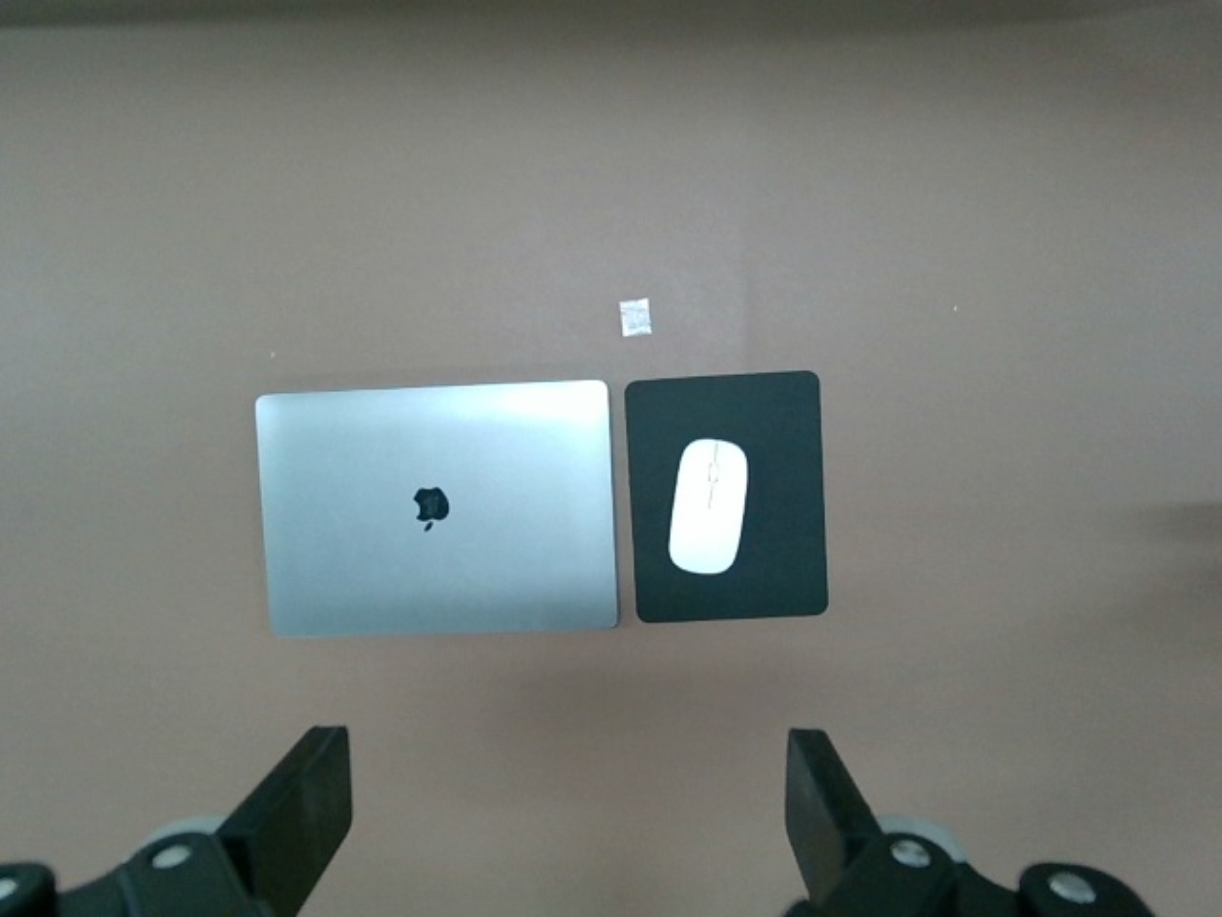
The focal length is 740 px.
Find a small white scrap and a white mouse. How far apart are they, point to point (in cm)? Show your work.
Small white scrap: at (634, 310), depth ≈ 62.1 cm
White mouse: at (711, 482), depth ≈ 62.5 cm
Difference in the image plane ≈ 15.8 cm
Depth difference = 62.5 - 62.1 = 0.4 cm
Total distance = √(difference in the image plane² + depth difference²) = √(15.8² + 0.4²) = 15.8 cm
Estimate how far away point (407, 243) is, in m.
0.625
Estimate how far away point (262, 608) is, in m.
0.650
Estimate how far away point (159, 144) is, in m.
0.629
